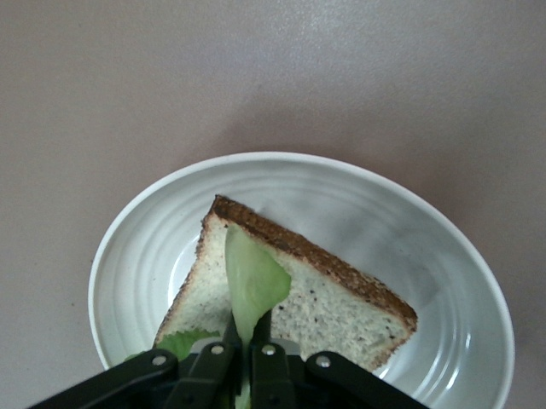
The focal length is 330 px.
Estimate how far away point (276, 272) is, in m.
0.134
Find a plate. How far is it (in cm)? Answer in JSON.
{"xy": [461, 255], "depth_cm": 12.5}
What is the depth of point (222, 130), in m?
0.151
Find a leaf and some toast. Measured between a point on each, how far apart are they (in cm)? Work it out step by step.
Leaf: pixel (252, 279), depth ≈ 12.8 cm
Toast: pixel (324, 293), depth ≈ 14.9 cm
Offset across the image ≈ 3.3 cm
Depth offset = 14.9 - 12.8 = 2.1 cm
Straight-line distance = √(offset across the image² + depth offset²) = √(3.3² + 2.1²) = 3.9 cm
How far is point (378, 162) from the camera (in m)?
0.142
